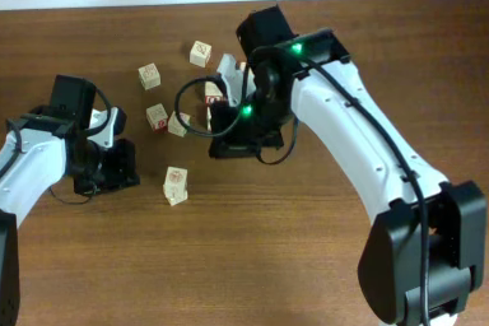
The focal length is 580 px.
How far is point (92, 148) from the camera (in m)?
0.796
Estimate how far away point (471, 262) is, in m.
0.509
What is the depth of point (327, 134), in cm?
58.3
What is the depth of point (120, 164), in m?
0.834
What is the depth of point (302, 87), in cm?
58.9
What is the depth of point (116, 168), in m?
0.836
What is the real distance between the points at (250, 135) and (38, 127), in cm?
26.6
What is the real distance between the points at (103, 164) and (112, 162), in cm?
2.1
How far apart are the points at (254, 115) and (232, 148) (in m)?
0.054
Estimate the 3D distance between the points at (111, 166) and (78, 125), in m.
0.125
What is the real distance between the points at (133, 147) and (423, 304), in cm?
46.7
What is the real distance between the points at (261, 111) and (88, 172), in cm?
24.9
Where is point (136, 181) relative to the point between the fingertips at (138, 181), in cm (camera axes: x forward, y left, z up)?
-1.3, 0.1, 0.0
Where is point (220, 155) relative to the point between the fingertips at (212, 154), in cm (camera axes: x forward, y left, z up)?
-4.0, -1.0, -0.3
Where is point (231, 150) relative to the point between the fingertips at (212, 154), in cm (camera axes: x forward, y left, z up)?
-9.3, -1.9, 0.1
